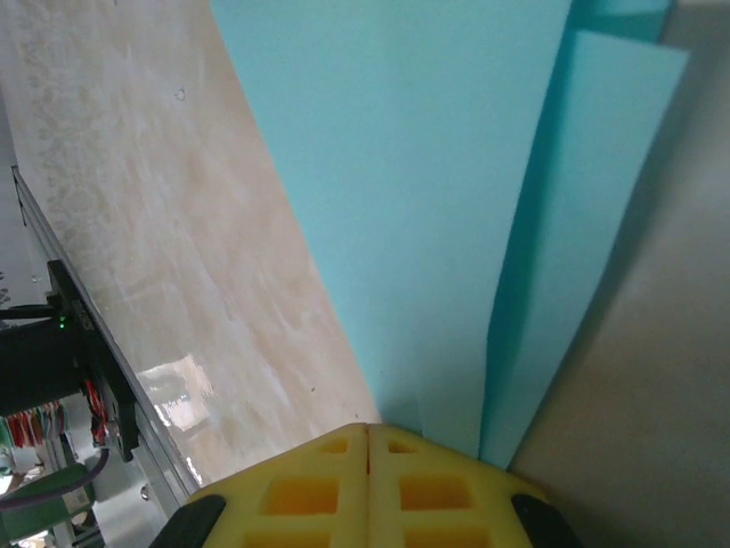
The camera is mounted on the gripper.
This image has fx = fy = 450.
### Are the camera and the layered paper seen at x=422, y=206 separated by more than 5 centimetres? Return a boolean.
True

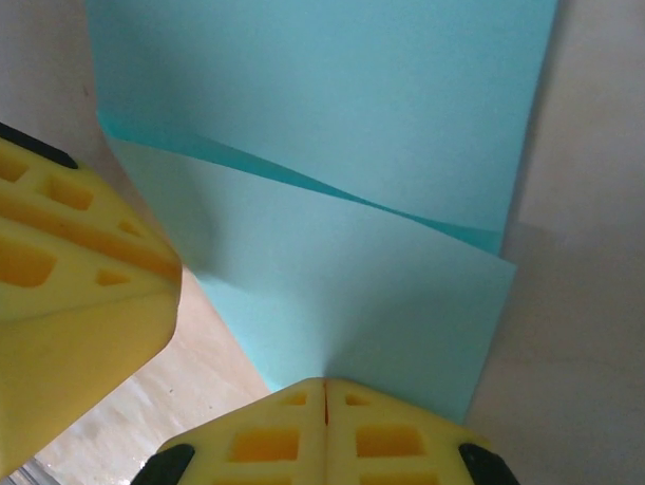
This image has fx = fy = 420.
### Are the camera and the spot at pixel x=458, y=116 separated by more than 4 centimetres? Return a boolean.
True

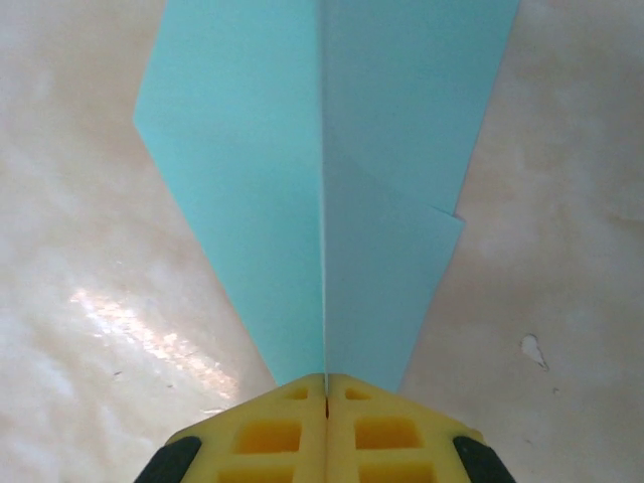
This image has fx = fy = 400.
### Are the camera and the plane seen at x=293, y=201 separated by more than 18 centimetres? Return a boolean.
False

